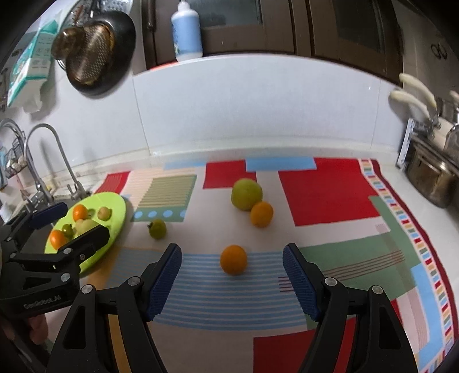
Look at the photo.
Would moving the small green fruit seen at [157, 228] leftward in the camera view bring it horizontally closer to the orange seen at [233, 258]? no
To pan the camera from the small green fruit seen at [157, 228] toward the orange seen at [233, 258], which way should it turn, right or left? right
